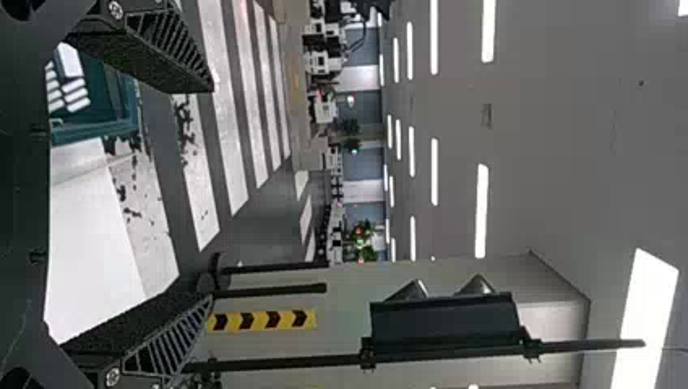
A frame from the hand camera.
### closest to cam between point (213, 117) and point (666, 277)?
point (666, 277)

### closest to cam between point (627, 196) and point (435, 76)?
point (627, 196)

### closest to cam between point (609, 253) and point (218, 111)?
point (609, 253)

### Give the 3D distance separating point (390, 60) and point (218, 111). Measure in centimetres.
918 cm

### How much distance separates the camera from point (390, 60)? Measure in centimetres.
1111 cm

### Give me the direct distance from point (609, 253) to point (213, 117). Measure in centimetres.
300 cm

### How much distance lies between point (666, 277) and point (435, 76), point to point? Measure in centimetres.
487 cm

